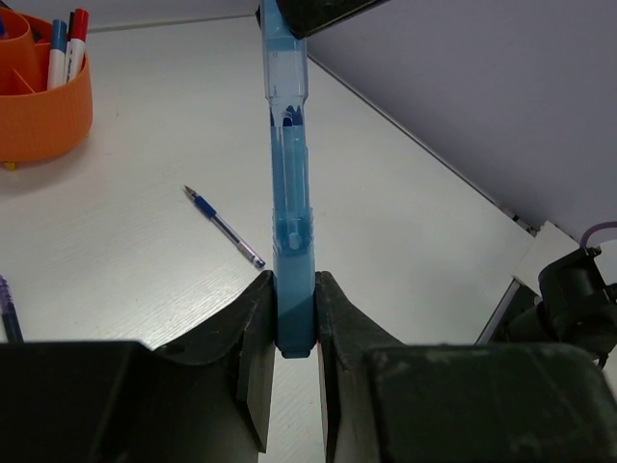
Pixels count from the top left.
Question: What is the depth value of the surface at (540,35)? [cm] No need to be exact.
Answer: 55 cm

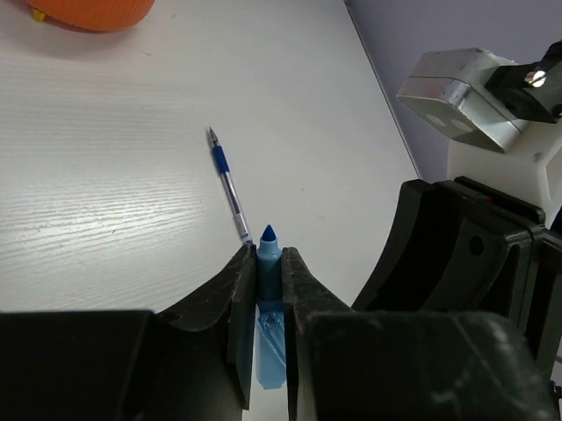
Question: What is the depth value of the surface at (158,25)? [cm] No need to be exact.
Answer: 37 cm

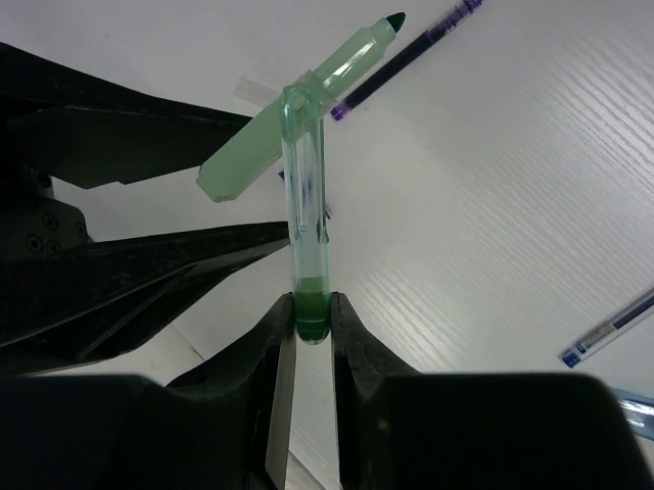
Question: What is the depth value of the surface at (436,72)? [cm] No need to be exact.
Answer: 25 cm

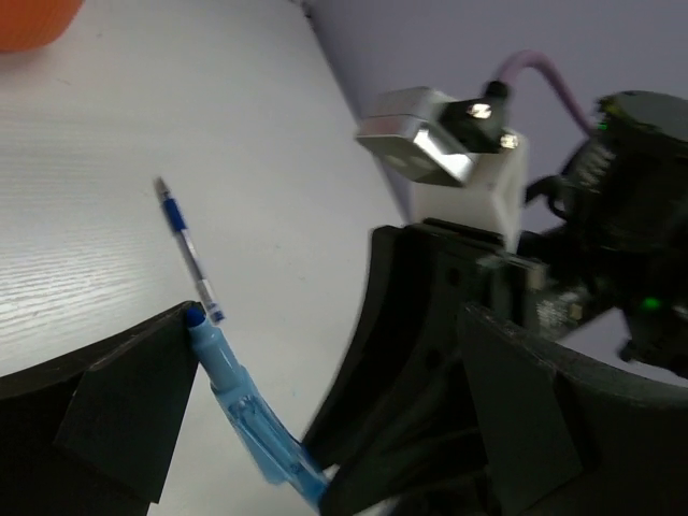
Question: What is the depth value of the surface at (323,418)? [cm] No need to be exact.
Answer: 19 cm

